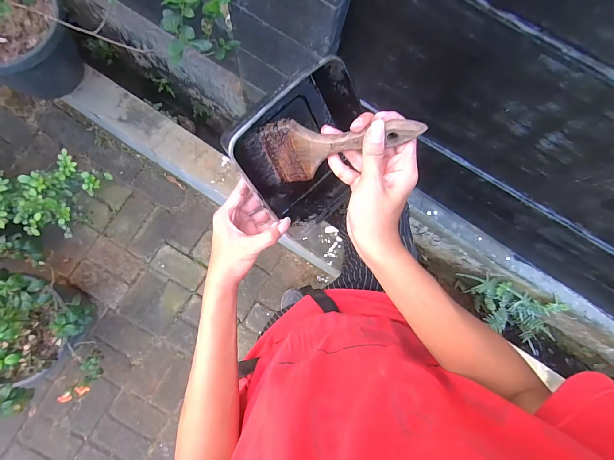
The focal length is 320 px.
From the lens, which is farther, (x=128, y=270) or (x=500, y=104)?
(x=128, y=270)

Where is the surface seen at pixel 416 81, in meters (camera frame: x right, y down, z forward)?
(0.281, -0.380, 0.825)

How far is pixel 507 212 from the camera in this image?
3.709 ft

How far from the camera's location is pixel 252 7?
2.568 ft

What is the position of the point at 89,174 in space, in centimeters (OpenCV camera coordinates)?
(-52.7, -13.5, 77.9)

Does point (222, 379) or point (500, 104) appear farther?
point (500, 104)

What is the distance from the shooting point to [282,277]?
4.333 feet

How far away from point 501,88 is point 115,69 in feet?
5.787

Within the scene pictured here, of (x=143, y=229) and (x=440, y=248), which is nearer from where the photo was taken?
(x=143, y=229)

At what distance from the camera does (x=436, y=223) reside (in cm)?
130.3

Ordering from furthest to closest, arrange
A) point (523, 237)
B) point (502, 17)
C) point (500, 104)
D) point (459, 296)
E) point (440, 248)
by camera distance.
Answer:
point (459, 296) → point (440, 248) → point (523, 237) → point (500, 104) → point (502, 17)

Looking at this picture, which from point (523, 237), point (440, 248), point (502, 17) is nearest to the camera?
point (502, 17)

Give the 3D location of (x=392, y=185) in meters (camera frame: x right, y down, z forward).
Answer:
(0.081, -0.042, 0.307)

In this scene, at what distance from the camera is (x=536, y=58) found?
2.034 feet

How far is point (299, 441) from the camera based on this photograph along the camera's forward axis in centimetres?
24.3

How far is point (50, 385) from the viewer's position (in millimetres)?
1186

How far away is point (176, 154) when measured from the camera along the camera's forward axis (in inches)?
46.82

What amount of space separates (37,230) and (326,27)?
0.802 meters

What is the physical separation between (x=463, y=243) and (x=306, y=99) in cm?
114.9

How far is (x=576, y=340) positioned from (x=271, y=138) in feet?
6.336

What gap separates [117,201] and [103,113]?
331 millimetres

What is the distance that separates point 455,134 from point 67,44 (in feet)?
3.928

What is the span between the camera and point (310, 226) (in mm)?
413
